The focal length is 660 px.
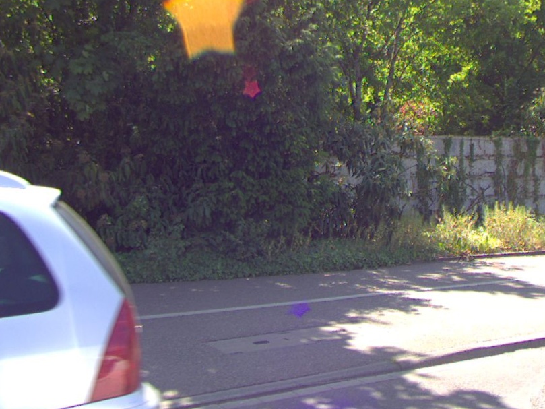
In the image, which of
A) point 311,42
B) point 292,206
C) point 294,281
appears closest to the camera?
point 294,281

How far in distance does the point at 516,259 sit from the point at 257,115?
4745 mm

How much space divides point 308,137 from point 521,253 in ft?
13.9

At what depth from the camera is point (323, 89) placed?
13001mm

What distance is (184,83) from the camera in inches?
369

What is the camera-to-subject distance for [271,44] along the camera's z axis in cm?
899

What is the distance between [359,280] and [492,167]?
1289 cm

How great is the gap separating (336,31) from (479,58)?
24270 mm

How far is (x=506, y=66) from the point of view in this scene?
3573 cm

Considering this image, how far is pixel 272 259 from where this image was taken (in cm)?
990

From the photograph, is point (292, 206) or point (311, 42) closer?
point (311, 42)

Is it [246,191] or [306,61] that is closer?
[306,61]

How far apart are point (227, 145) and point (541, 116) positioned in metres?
17.5

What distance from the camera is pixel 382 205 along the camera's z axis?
40.4 ft

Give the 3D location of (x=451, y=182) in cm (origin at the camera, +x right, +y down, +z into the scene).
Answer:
(529, -61, 1956)

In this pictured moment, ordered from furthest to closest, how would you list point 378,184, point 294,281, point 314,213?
point 314,213
point 378,184
point 294,281

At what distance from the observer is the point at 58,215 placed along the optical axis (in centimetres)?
251

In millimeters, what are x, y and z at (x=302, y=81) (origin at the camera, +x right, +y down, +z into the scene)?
(474, -1882, 10511)

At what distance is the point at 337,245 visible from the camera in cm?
1055

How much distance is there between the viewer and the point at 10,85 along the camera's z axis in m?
9.07

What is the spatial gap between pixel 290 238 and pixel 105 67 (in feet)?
12.1

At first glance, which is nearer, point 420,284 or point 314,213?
point 420,284

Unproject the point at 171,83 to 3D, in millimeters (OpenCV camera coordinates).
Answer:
(-1426, -1654, 9377)
